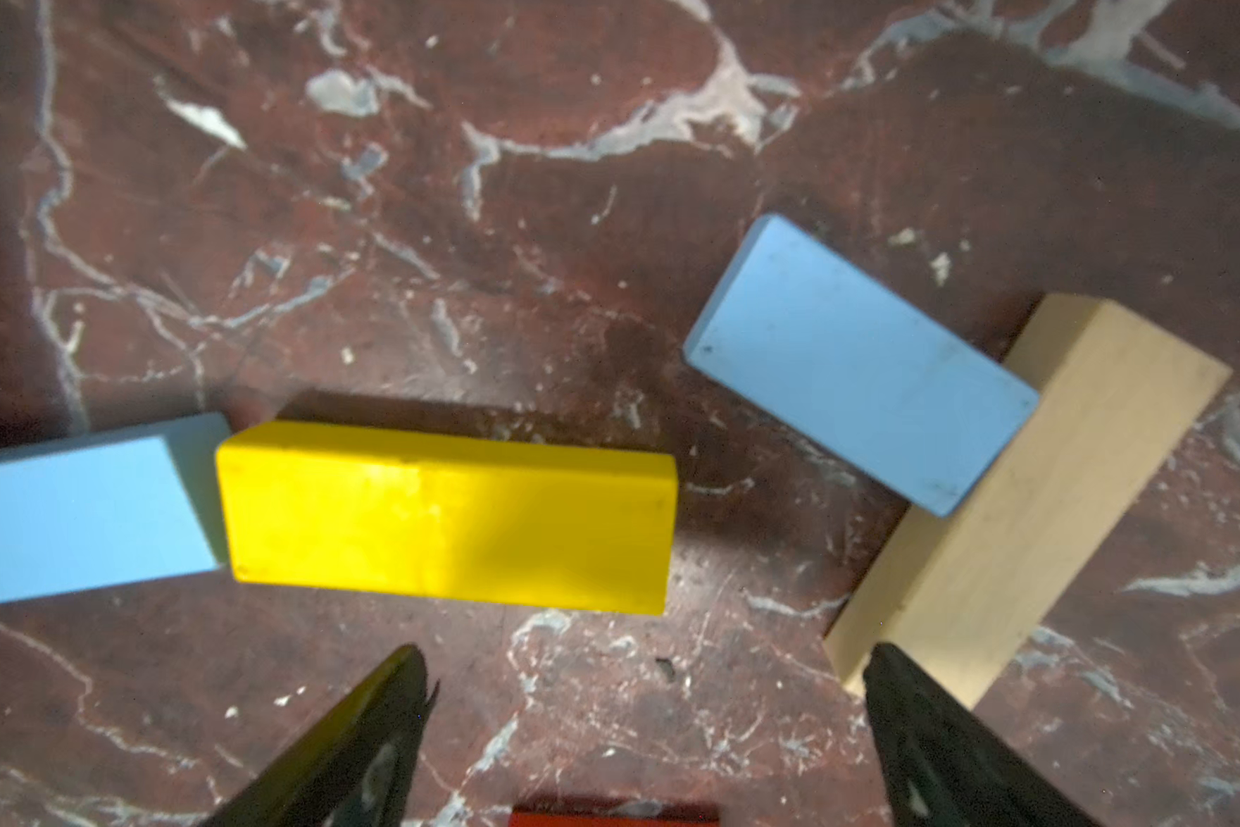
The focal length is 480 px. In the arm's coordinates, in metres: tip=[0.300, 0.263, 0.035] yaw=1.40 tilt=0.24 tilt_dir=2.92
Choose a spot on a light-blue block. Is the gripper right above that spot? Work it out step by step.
Light-blue block: pixel (802, 335)
Spot straight below the gripper: (645, 594)
Error right in the image ≈ 0.028 m
Error up in the image ≈ 0.062 m
Image right, in the arm's axes = (cos(yaw), sin(yaw)) = (cos(1.40), sin(1.40)) = (0.170, 0.985)
Image up, in the arm's axes = (-sin(yaw), cos(yaw)) = (-0.985, 0.170)
Move = error right × image right + error up × image up = 0.028 × (0.170, 0.985) + 0.062 × (-0.985, 0.170) = (-0.056, 0.038) m
Target = tip + move = (0.300, 0.263) + (-0.056, 0.038) = (0.244, 0.301) m
Distance to move = √((-0.056)² + 0.038²) = 0.068 m
Lined up (within 0.02 m)? 0.068 ≥ 0.02, so no
